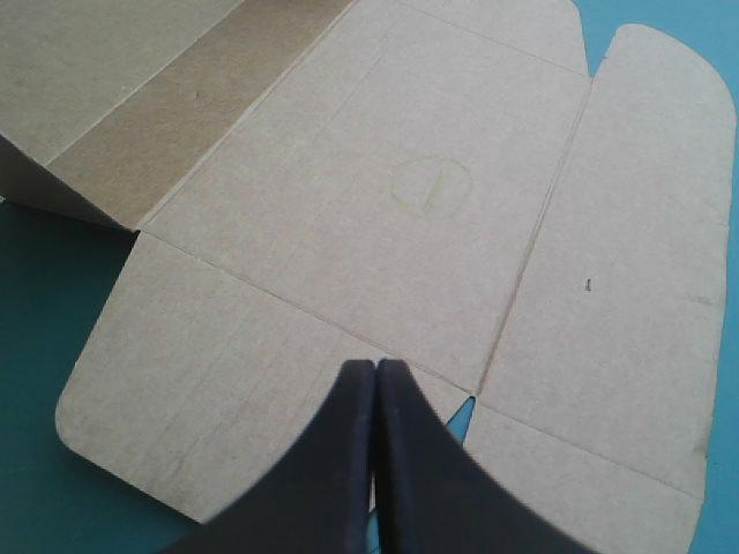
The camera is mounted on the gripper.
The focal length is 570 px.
Q1. What forward distance along the gripper's pointing direction separates the fingertips from the box seen at 380,219?
1: 209 mm
2: 110 mm
3: 397 mm
4: 58 mm
A1. 1

Q2. How far is the box seen at 380,219 laterally from where the fingertips are?
A2. Right 5 mm.

